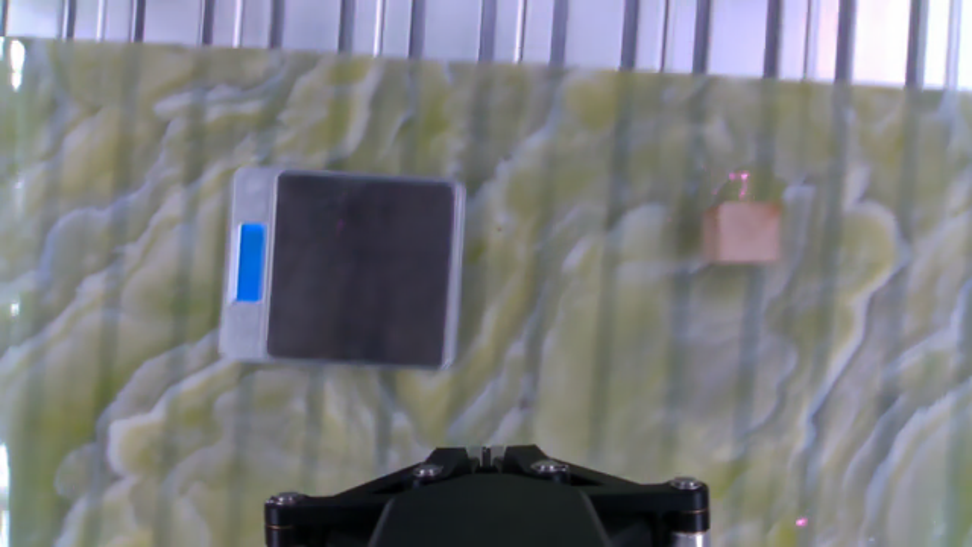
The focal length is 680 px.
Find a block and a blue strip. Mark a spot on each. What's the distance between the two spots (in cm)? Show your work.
Block: at (740, 225), depth ~ 35.7 cm
Blue strip: at (251, 230), depth ~ 37.9 cm
Difference across the image ~ 26.2 cm
Depth difference = 37.9 - 35.7 = 2.2 cm
Total distance = sqrt(difference across the image**2 + depth difference**2) = sqrt(26.2**2 + 2.2**2) = 26.3 cm
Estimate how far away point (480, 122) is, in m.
0.389
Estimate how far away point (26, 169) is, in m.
0.394
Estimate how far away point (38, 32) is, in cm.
39.4
